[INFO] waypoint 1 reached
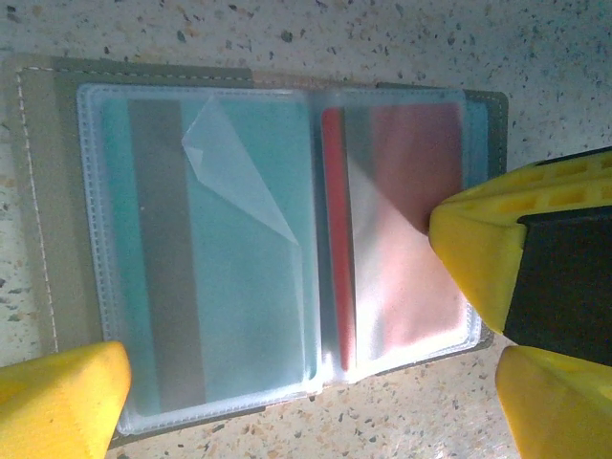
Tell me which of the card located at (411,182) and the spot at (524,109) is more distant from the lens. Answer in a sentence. The spot at (524,109) sits farther back.
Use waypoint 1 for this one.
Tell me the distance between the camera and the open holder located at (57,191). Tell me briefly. Roughly 9.4 centimeters.
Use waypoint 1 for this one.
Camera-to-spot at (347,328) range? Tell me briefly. About 12.2 centimeters from the camera.
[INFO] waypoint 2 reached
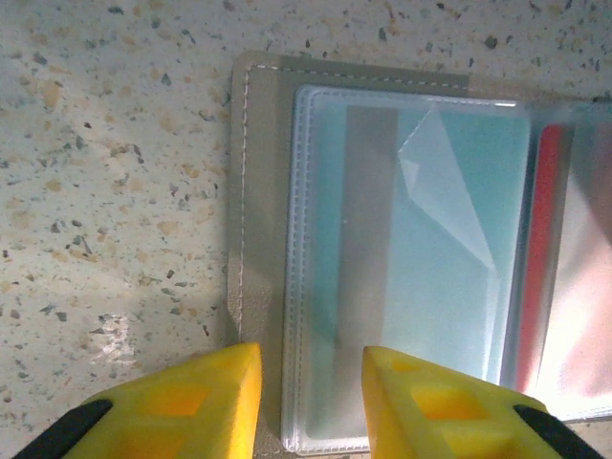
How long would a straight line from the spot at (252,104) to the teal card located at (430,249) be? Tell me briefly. approx 5.8 centimeters
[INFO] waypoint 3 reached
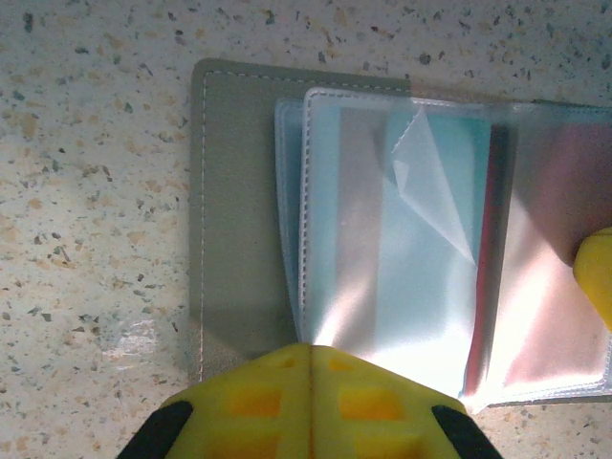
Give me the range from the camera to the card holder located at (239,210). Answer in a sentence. It's roughly 10.2 centimeters from the lens.
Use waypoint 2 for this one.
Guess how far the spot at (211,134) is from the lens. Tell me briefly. 8.9 centimeters, roughly.
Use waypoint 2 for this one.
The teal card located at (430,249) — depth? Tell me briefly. Somewhere near 9.8 centimeters.
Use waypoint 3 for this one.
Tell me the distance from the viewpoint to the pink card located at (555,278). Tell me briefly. 11.7 centimeters from the camera.
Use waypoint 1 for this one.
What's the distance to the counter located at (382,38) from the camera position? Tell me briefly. Somewhere near 12.4 centimeters.
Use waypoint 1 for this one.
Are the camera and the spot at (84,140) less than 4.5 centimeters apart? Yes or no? No.
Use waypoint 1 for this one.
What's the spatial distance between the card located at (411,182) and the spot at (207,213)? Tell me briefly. Best guess: 6.6 centimeters.
